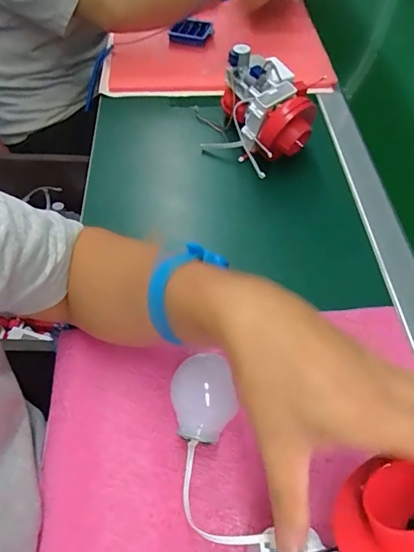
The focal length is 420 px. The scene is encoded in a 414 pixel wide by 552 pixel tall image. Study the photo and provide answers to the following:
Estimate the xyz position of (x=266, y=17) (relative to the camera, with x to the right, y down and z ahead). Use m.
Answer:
(0.105, -0.457, 0.743)

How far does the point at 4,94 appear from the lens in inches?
33.02

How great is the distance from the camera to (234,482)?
0.34 m

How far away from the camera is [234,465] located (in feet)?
1.12

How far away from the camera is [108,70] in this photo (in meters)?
0.67

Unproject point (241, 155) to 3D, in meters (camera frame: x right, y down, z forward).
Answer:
(0.047, -0.164, 0.572)

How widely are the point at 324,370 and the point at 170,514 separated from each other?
0.20m

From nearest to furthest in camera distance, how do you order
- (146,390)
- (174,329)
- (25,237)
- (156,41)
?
(174,329) → (25,237) → (146,390) → (156,41)

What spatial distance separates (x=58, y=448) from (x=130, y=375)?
83 millimetres

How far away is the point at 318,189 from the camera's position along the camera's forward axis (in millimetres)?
547

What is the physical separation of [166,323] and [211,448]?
13.9 centimetres

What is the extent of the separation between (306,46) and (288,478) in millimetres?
766

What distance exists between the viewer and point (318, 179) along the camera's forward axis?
553 mm

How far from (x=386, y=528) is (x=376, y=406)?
60 mm

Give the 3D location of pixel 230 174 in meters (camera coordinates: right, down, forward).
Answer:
(0.032, -0.142, 0.589)

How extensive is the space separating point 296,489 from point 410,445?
5.8 centimetres

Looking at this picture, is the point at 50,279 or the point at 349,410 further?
the point at 50,279

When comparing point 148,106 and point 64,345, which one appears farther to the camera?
point 148,106

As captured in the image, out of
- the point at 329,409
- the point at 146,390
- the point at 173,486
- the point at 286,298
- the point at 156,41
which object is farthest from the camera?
the point at 156,41

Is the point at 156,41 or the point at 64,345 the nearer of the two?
the point at 64,345

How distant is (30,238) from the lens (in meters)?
0.31

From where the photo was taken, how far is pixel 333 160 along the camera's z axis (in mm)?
565

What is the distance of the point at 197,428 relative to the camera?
1.063ft
